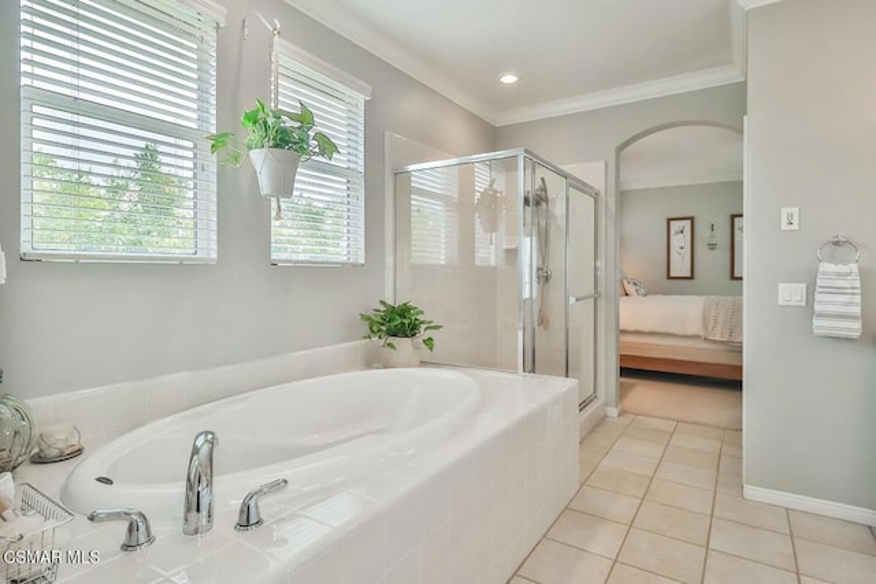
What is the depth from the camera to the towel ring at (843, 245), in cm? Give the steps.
Opposite edges: (817, 251), (859, 251)
Physical span parallel to the image plane ≈ 19.2 cm
Apparent span = 859 - 817 = 42 px
Focal length ≈ 480 px
Distance = focal length × physical span / apparent span = 480 × 19.2 / 42 = 219.4 cm
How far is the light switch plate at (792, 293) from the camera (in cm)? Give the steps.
Opposite edges: (777, 295), (806, 295)
Physical span parallel to the image plane ≈ 13.6 cm
Apparent span = 806 - 777 = 29 px
Distance = focal length × physical span / apparent span = 480 × 13.6 / 29 = 225.1 cm
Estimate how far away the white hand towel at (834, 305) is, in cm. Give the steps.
Opposite edges: (839, 263), (836, 338)
Physical span parallel to the image plane ≈ 32.5 cm
Apparent span = √((839 - 836)² + (338 - 263)²) = 75 px
Distance = focal length × physical span / apparent span = 480 × 32.5 / 75 = 208.0 cm
